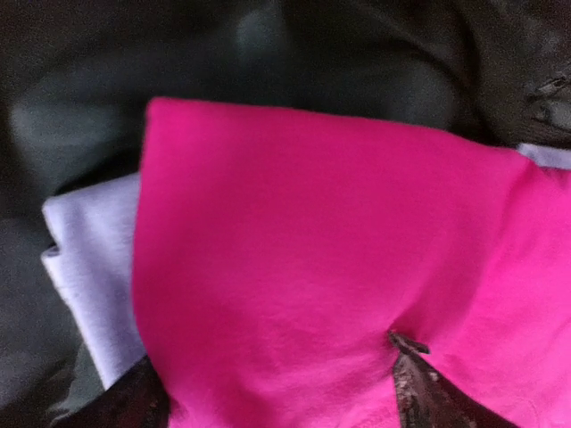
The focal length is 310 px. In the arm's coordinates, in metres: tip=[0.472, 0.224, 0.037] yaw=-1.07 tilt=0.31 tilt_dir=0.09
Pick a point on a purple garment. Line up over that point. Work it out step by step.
Purple garment: at (90, 220)
Going straight down, the gripper lands at: (281, 368)
Error right in the image ≈ -0.056 m
Error up in the image ≈ 0.051 m
Image right, in the arm's axes = (cos(yaw), sin(yaw)) = (cos(-1.07), sin(-1.07)) = (0.480, -0.877)
Image up, in the arm's axes = (-sin(yaw), cos(yaw)) = (0.877, 0.480)
Move = error right * image right + error up * image up = -0.056 * (0.480, -0.877) + 0.051 * (0.877, 0.480) = (0.018, 0.074) m
Goal = tip + move = (0.472, 0.224) + (0.018, 0.074) = (0.490, 0.298) m
Length of the move = sqrt(0.018^2 + 0.074^2) = 0.076 m
Lined up to begin with (within 0.02 m)? 0.076 >= 0.02, so no
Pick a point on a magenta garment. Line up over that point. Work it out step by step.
Magenta garment: at (300, 235)
Going straight down, the gripper lands at: (281, 368)
Error right in the image ≈ 0.004 m
Error up in the image ≈ 0.048 m
Image right, in the arm's axes = (cos(yaw), sin(yaw)) = (cos(-1.07), sin(-1.07)) = (0.480, -0.877)
Image up, in the arm's axes = (-sin(yaw), cos(yaw)) = (0.877, 0.480)
Move = error right * image right + error up * image up = 0.004 * (0.480, -0.877) + 0.048 * (0.877, 0.480) = (0.044, 0.020) m
Goal = tip + move = (0.472, 0.224) + (0.044, 0.020) = (0.516, 0.244) m
Length of the move = sqrt(0.044^2 + 0.020^2) = 0.048 m
Lined up to begin with (within 0.02 m)? 0.048 >= 0.02, so no
